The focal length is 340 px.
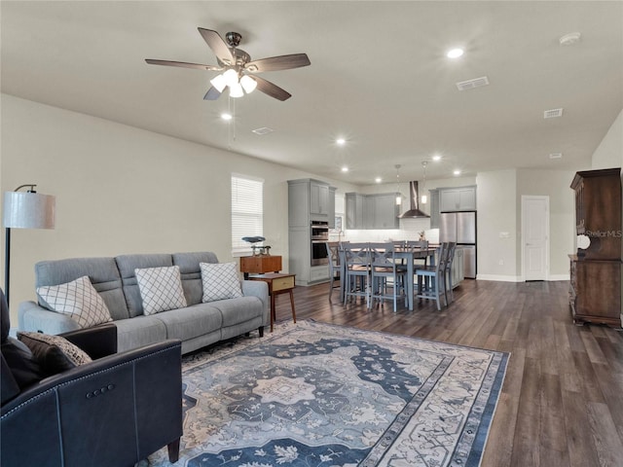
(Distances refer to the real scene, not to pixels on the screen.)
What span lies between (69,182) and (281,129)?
9.22ft

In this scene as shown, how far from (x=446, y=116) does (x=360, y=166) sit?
3.44 meters

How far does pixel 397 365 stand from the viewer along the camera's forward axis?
2998 millimetres

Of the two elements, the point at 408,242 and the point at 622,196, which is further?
the point at 408,242

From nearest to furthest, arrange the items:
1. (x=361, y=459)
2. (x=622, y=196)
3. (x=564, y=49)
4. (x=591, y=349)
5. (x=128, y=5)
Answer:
(x=361, y=459), (x=128, y=5), (x=564, y=49), (x=591, y=349), (x=622, y=196)

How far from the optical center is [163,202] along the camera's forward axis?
5.16m

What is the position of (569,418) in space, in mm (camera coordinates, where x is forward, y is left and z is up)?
(2111, -1603, -1150)

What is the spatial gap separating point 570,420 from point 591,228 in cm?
313

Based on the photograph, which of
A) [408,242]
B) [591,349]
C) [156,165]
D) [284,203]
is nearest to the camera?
[591,349]

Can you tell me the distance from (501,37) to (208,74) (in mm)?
2532

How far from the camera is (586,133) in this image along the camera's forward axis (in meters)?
5.16

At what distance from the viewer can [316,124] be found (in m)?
4.72

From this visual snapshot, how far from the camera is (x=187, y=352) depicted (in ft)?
10.0

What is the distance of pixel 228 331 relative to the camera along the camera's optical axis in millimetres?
3389

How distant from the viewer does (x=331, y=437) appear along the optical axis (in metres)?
1.95

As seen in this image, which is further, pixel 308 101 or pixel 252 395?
pixel 308 101

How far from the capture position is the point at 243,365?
299 cm

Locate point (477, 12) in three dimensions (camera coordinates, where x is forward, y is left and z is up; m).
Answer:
(2.33, -1.13, 1.51)

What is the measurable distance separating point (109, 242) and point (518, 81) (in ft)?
16.9

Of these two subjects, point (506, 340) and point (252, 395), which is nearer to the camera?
point (252, 395)

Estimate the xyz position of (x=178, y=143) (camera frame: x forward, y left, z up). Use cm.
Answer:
(541, 211, 143)

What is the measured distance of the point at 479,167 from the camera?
786cm

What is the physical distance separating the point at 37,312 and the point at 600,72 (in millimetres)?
5176
